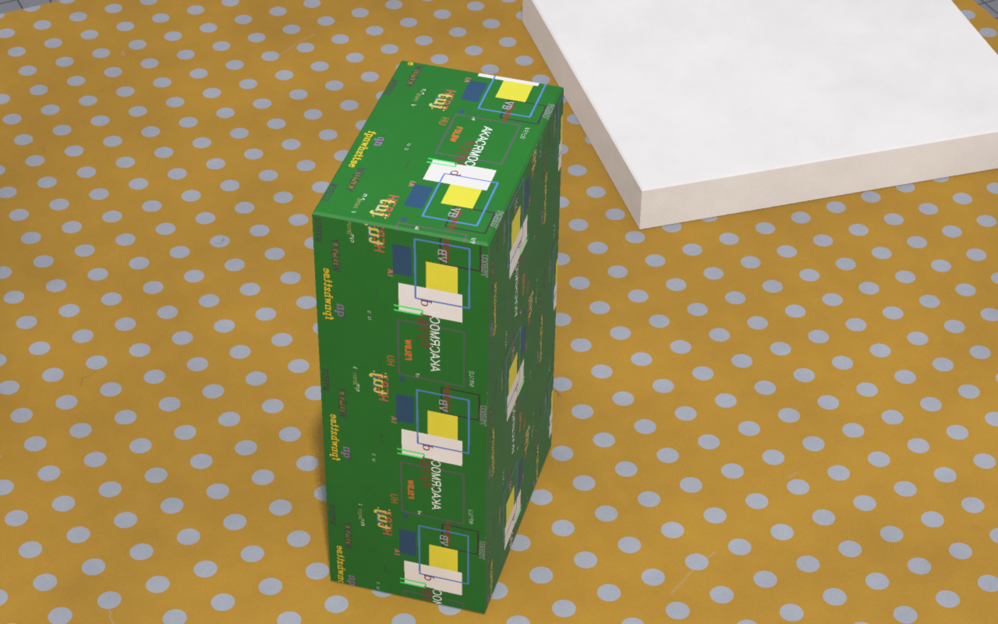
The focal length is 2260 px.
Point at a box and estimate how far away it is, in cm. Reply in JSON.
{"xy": [438, 330], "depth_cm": 74.3}
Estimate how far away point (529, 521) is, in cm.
86.1
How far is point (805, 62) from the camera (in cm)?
106.9
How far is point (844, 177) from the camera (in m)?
1.02
